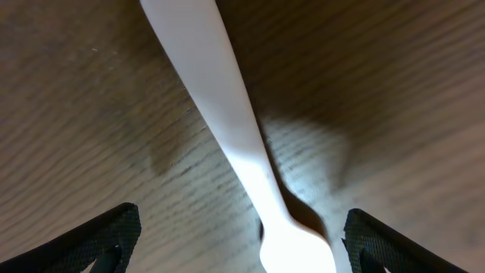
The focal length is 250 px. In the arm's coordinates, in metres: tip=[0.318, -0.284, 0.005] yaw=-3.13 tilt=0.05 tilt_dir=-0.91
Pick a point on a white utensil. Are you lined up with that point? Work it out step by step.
White utensil: pixel (186, 21)
Going straight down, the gripper lands at: (241, 196)
Gap right in the picture ≈ -0.019 m
Gap up in the picture ≈ 0.072 m
Picture right, in the arm's axes = (cos(yaw), sin(yaw)) = (cos(-3.13), sin(-3.13)) = (-1.000, -0.012)
Picture up, in the arm's axes = (-sin(yaw), cos(yaw)) = (0.012, -1.000)
Move = gap right · picture right + gap up · picture up = -0.019 · (-1.000, -0.012) + 0.072 · (0.012, -1.000) = (0.020, -0.072) m
Target = tip + move = (0.318, -0.284) + (0.020, -0.072) = (0.338, -0.356) m
Length of the move = √(0.020² + (-0.072)²) = 0.075 m
Lined up (within 0.02 m)? 0.075 ≥ 0.02, so no
